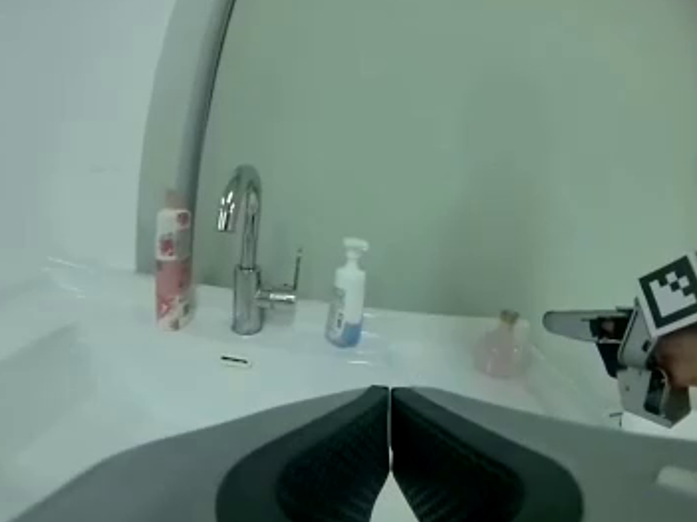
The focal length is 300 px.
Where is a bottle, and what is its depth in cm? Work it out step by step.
Position in the image: (344, 320)
Opposite edges: (341, 346), (356, 238)
Size in the image = sqrt((356 - 341)^2 + (346 - 238)^2) = 109 px
Real size ≈ 16.8 cm
Distance = focal length * real size / size in the image = 300 * 16.8 / 109 = 46.2 cm
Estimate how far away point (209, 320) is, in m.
0.447
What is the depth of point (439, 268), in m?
0.682
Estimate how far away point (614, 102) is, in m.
0.663
